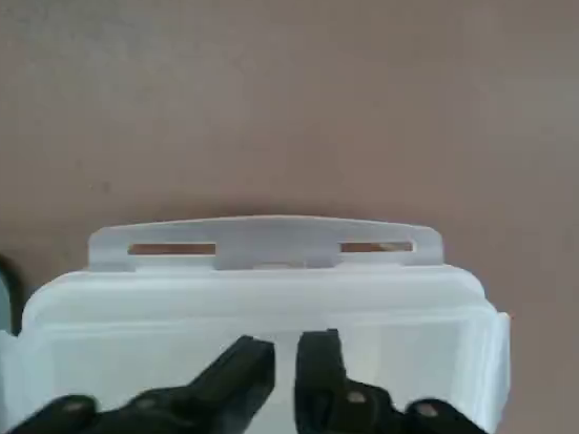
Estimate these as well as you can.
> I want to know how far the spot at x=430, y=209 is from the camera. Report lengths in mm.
Somewhere near 319 millimetres.
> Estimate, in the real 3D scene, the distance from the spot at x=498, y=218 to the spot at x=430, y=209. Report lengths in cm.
About 6.3 centimetres.
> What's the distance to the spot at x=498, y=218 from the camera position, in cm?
33.0 centimetres.
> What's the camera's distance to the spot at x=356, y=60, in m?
About 0.290 metres.
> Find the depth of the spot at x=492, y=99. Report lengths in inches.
That's 12.3 inches.
